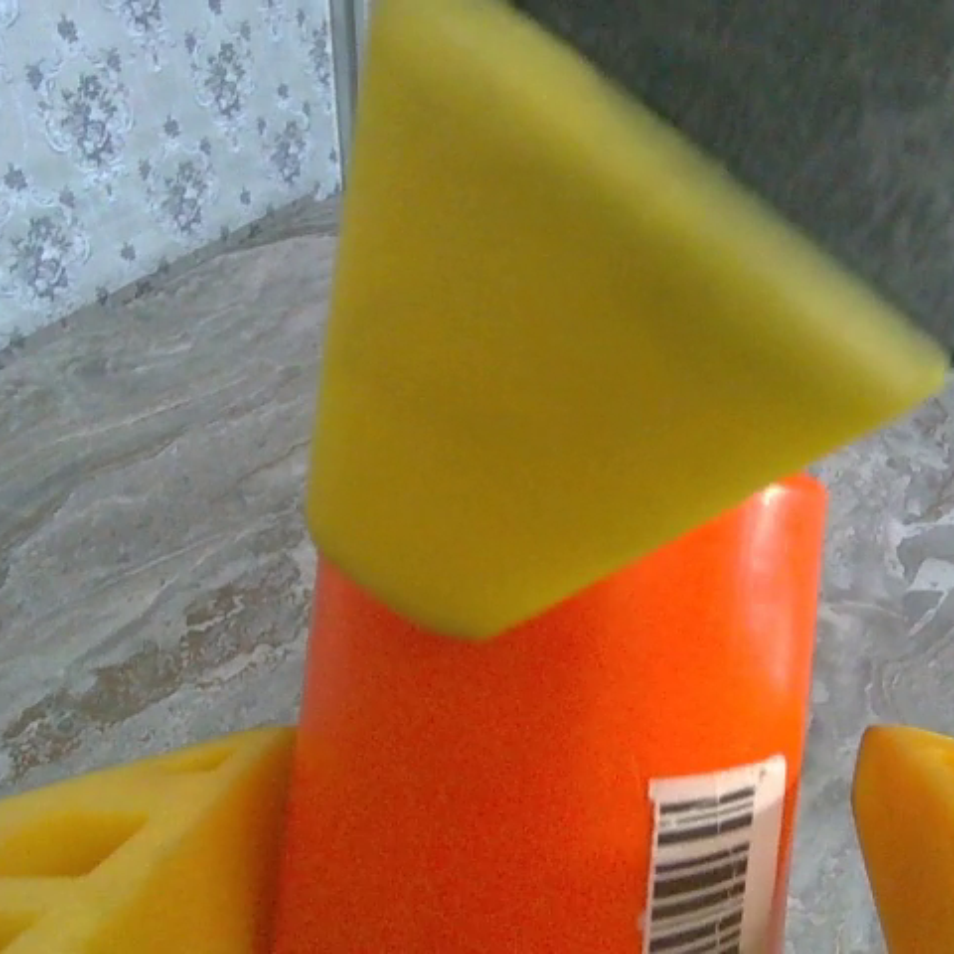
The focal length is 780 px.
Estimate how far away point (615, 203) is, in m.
0.036
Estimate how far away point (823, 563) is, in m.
0.384
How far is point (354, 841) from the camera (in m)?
0.067
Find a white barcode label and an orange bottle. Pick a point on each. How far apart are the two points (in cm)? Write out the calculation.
White barcode label: at (714, 843), depth: about 6.6 cm
Orange bottle: at (573, 784), depth: about 6.2 cm
Difference across the image: about 1.4 cm
Depth difference = 6.6 - 6.2 = 0.4 cm
Total distance = sqrt(difference across the image^2 + depth difference^2) = sqrt(1.4^2 + 0.4^2) = 1.5 cm
